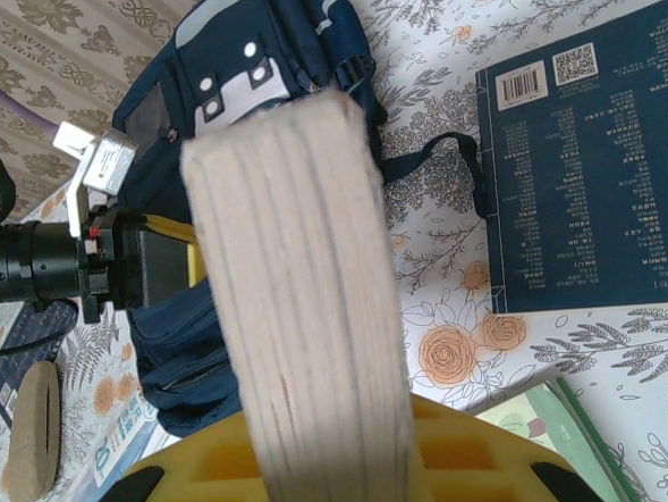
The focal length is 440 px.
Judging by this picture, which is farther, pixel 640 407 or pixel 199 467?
pixel 640 407

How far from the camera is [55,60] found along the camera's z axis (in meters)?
0.58

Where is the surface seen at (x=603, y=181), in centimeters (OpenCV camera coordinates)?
(15.9, -4.1, 25.6)

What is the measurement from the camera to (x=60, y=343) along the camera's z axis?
0.59m

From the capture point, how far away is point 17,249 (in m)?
0.30

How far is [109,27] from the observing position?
0.56 m

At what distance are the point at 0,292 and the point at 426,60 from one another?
36.6 centimetres

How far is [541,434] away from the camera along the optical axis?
0.24 meters

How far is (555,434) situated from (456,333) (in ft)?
0.27

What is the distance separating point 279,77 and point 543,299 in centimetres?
29.2

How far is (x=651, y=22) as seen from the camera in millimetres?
264

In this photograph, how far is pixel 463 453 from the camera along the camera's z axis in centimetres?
7.2

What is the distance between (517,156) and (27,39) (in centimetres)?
60.4

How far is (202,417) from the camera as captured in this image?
32.6 cm

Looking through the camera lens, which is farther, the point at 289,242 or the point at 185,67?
the point at 185,67

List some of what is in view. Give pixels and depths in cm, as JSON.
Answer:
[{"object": "bag strap", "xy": [406, 166], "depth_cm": 35.2}, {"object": "dark blue book", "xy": [592, 165], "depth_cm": 26.3}]

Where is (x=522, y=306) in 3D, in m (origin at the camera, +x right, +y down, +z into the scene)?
(0.114, 0.033, 0.267)

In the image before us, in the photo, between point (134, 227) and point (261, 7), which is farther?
point (261, 7)
